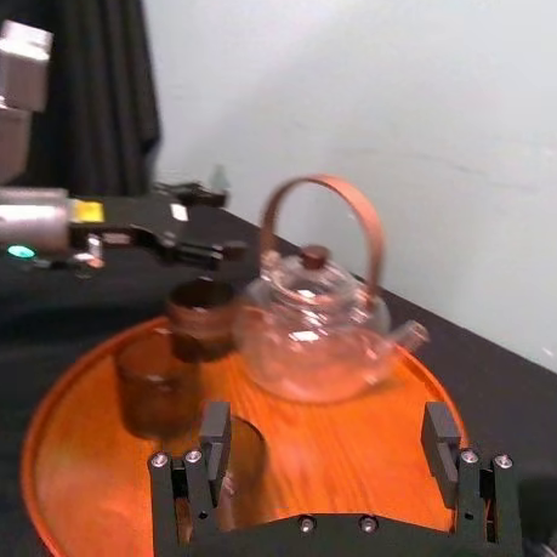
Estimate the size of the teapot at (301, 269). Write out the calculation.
Real span ≈ 18.8 cm
Opposite edges: (270, 195), (354, 394)
Span in pixels = √((354 - 270)² + (394 - 195)²) = 216 px
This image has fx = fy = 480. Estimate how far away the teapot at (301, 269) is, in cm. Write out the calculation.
Distance = focal length · real span / span in pixels = 480 · 18.8 / 216 = 41.8 cm
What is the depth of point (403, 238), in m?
0.612
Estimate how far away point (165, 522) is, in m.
0.137
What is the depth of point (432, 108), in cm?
53.8
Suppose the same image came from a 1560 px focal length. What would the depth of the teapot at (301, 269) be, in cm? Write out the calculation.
Distance = focal length · real span / span in pixels = 1560 · 18.8 / 216 = 135.8 cm
